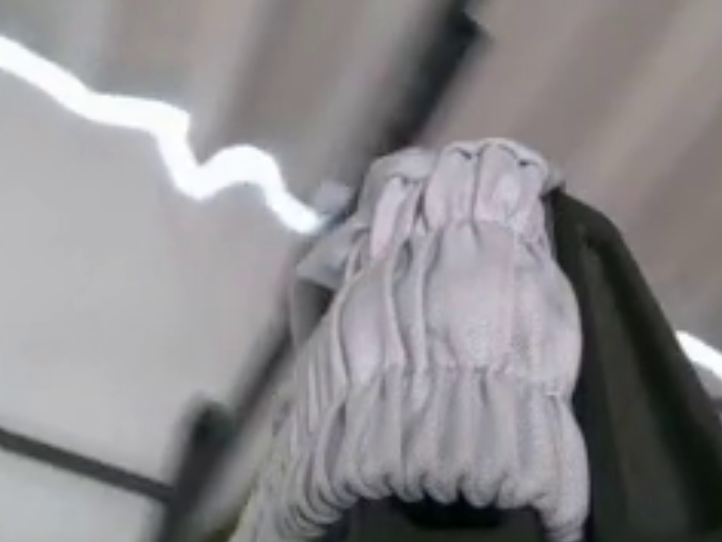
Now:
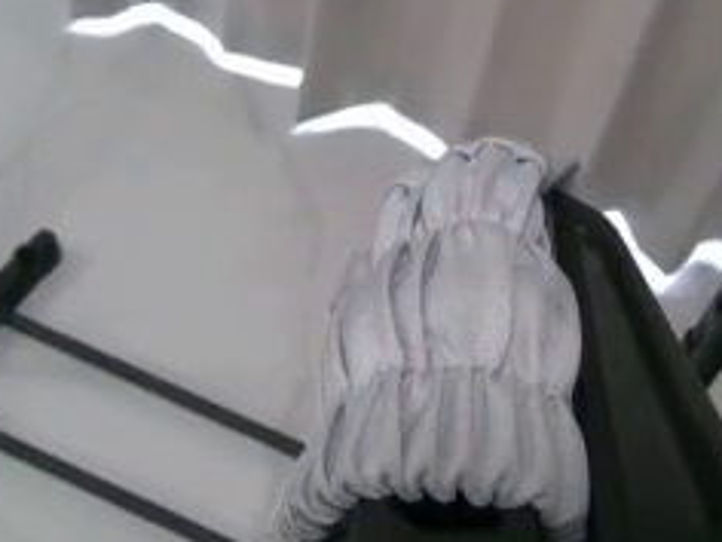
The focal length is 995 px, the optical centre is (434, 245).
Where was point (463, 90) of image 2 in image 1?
[94, 25]
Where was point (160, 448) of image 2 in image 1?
out of view
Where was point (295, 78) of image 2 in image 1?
out of view
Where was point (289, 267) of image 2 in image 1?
out of view
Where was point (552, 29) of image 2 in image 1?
out of view
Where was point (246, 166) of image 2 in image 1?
out of view
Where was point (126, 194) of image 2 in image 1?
out of view
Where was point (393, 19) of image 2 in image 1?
out of view
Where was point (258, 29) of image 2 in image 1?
out of view
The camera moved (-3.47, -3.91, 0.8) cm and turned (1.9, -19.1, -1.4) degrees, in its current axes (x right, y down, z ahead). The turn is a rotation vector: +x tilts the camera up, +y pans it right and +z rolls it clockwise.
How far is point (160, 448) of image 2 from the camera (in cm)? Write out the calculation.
In image 1: out of view, so can't triangulate
Depth by eye ≈ 114.4 cm
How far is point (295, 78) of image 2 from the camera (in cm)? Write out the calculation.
In image 1: out of view, so can't triangulate
Depth by eye ≈ 159.9 cm
